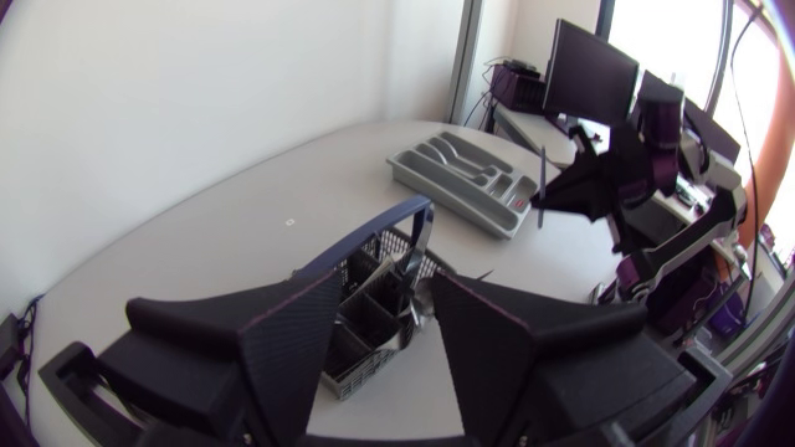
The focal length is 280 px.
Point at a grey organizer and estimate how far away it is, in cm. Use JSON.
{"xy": [449, 168], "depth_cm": 75.3}
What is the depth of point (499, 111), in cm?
132.9
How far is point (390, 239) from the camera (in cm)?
43.7
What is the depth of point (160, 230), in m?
0.507
